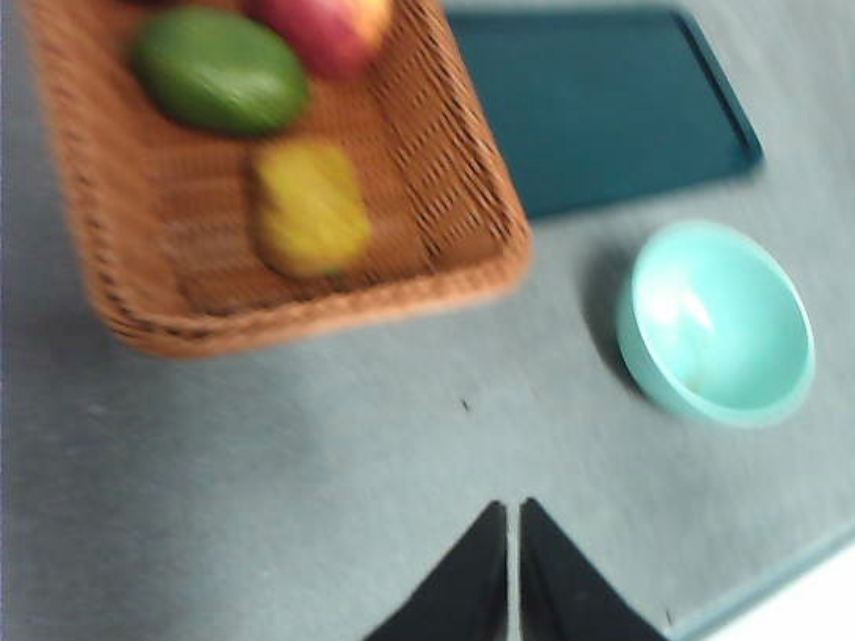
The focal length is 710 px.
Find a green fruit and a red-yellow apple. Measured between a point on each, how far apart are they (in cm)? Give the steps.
Green fruit: at (217, 73), depth ≈ 33.4 cm
Red-yellow apple: at (333, 14), depth ≈ 36.1 cm
Difference across the image ≈ 6.2 cm
Depth difference = 36.1 - 33.4 = 2.7 cm
Total distance = sqrt(difference across the image^2 + depth difference^2) = sqrt(6.2^2 + 2.7^2) = 6.8 cm
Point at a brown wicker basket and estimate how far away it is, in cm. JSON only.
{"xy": [179, 285], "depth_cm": 34.0}
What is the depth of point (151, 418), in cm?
32.3
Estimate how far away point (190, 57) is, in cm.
33.2
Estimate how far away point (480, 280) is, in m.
0.342
